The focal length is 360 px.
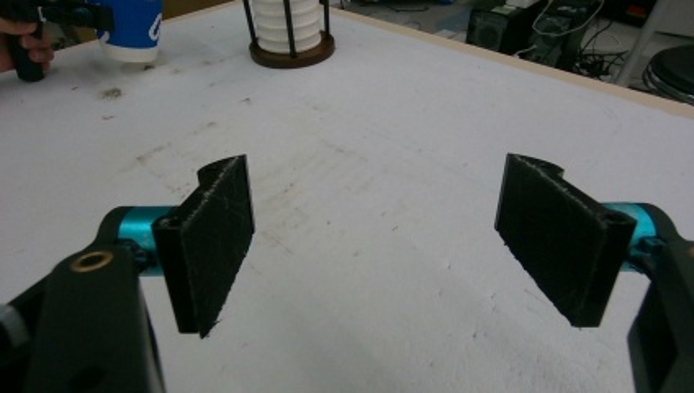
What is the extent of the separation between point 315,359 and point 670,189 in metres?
0.272

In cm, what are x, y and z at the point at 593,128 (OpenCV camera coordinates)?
(21.5, -5.9, 30.8)

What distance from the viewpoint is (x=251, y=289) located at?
0.205 meters

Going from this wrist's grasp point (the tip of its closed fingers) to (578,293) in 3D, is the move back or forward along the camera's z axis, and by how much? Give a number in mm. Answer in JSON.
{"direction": "back", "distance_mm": 34}

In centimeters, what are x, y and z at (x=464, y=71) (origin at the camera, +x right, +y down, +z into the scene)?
(13.1, -13.9, 39.6)

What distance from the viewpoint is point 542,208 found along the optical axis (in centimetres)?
9.1

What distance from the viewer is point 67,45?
1.762 meters

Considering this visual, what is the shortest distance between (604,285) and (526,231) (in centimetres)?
2.5

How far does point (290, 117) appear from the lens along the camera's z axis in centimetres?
33.9

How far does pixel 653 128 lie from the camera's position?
30.5 cm

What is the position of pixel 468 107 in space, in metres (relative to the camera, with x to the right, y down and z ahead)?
(0.117, -0.085, 0.341)

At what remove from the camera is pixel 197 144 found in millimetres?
310

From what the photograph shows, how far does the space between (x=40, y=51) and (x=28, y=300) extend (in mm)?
470

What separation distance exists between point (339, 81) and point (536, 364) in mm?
317

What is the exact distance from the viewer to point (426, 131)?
1.027 feet

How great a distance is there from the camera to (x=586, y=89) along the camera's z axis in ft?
1.175

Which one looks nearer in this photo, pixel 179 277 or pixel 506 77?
pixel 179 277

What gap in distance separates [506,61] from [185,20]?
0.477 metres

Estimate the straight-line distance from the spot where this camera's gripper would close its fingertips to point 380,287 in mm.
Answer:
102

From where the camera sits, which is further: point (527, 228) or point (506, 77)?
point (506, 77)

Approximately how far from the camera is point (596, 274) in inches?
2.91

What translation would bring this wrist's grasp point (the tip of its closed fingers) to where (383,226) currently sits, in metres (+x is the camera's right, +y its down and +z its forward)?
(0.015, 0.014, 0.123)

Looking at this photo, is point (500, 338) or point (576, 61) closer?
point (500, 338)

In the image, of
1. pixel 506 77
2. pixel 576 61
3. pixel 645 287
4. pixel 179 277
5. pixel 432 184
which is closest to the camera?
pixel 179 277

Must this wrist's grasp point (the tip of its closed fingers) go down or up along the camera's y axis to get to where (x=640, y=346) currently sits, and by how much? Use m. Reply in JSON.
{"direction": "down", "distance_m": 0.023}

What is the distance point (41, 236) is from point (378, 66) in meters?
0.349

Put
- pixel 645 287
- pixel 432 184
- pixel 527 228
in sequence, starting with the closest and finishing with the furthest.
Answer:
pixel 527 228 → pixel 645 287 → pixel 432 184
